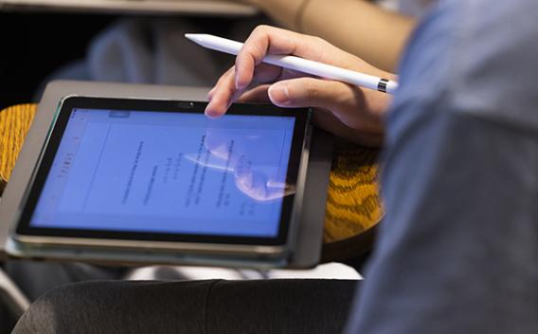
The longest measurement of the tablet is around 210 millimeters.
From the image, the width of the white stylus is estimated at 9 millimeters.
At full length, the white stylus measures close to 175 millimeters.
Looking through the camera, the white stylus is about 1074 millimeters away.
